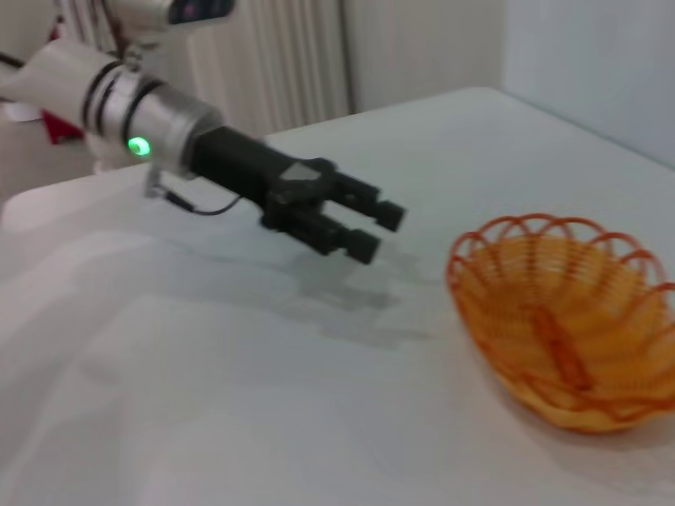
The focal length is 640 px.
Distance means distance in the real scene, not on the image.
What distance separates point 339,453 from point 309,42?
1.275 meters

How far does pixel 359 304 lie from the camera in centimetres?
45.7

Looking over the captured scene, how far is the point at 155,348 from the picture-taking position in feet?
1.448

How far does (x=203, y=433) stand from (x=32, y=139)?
2723 millimetres

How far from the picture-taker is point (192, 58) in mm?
1370

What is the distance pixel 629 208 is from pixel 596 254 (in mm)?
115

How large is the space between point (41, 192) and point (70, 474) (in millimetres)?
439

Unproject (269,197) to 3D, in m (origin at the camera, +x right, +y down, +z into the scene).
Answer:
(-0.046, -0.035, 0.389)

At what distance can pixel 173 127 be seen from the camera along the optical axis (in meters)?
0.404

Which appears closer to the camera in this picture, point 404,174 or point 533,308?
point 533,308

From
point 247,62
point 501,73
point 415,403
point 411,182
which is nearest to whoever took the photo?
point 415,403

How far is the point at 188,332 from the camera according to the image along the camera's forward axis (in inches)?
17.78

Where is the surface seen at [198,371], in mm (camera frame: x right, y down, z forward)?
(-94, 76, 414)

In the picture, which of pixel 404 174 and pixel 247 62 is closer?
pixel 404 174

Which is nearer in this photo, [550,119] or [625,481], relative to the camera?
[625,481]

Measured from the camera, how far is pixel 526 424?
0.345 m

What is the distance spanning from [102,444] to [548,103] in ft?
1.928

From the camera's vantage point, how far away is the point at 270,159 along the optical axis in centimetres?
40.4

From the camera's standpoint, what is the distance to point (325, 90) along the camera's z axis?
1.532 meters

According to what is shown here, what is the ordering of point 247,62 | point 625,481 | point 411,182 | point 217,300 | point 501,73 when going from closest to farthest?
point 625,481, point 217,300, point 411,182, point 501,73, point 247,62

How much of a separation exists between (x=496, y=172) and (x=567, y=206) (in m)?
0.093

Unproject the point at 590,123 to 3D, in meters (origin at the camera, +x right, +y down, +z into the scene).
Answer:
(0.256, -0.136, 0.671)

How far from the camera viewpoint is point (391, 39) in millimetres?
1268
